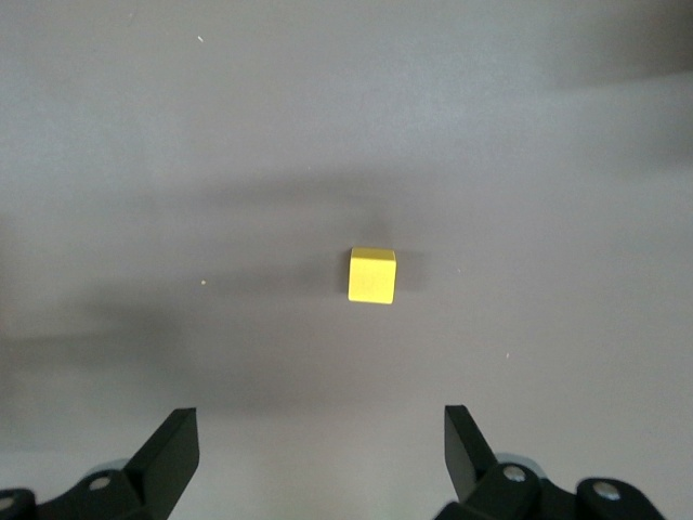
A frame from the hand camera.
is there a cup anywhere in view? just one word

no

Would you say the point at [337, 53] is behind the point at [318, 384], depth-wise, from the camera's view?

No.

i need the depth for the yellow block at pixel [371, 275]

45.5 cm.

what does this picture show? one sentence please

a small yellow block sits on a plain grey surface, with two black gripper fingers reaching in from the bottom edge.

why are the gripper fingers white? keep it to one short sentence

the gripper fingers are actually black, not white.

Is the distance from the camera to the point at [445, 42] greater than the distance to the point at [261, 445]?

No.

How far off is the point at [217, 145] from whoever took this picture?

47.3 cm.

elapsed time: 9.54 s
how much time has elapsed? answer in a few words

9.54 seconds

